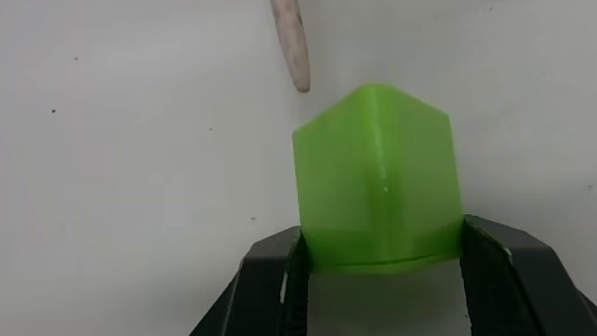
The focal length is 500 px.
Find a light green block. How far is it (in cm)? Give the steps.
Location: (375, 160)
Endpoints: (367, 85), (387, 272)
Size in pixels = √((387 − 367)² + (272 − 85)²) = 188 px
Physical size ≈ 3.0 cm
Distance from the camera = focal length × physical size / size in pixels = 500 × 3.0 / 188 = 8.0 cm
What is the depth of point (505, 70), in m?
0.109
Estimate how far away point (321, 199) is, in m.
0.090
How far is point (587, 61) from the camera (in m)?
0.109
